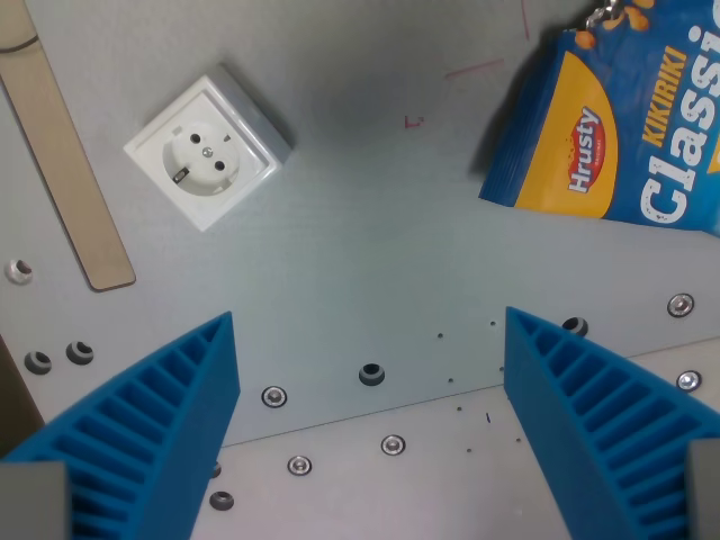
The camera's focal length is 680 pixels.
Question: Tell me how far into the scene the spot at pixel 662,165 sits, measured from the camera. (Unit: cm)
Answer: It's about 38.6 cm away.

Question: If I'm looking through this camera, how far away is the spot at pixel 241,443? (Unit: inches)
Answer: The depth is 19.9 in.

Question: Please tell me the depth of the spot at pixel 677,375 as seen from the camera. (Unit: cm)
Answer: About 49.0 cm from the camera.

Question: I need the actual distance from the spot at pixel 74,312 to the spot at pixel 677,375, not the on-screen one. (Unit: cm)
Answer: roughly 41.9 cm

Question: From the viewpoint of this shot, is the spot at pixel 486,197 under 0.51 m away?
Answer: Yes.

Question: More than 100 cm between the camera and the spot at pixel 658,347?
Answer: No.

